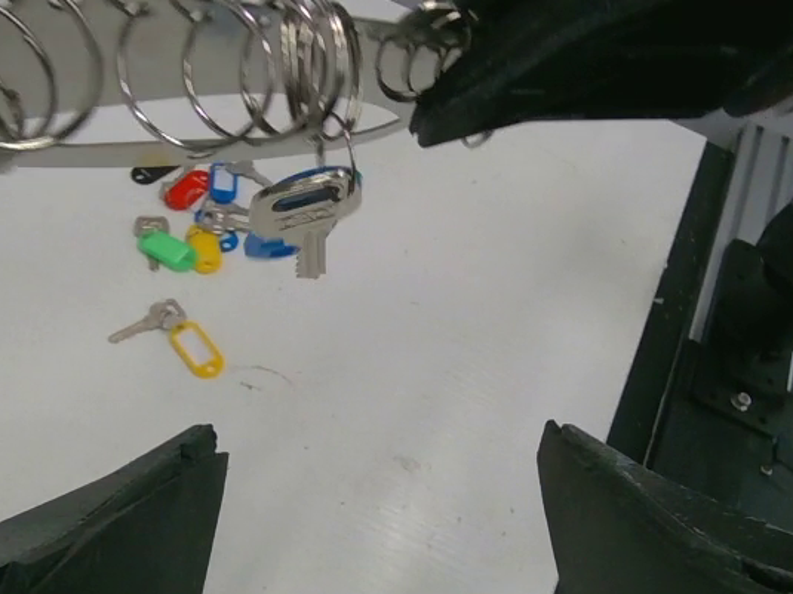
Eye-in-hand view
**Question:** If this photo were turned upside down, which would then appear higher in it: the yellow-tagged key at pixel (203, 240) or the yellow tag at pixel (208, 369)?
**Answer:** the yellow tag

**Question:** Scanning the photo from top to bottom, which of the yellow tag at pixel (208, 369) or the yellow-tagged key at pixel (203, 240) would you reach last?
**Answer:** the yellow tag

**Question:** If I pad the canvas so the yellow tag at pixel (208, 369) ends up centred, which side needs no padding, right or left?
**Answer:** right

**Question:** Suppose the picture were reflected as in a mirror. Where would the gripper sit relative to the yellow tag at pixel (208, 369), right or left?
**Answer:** left

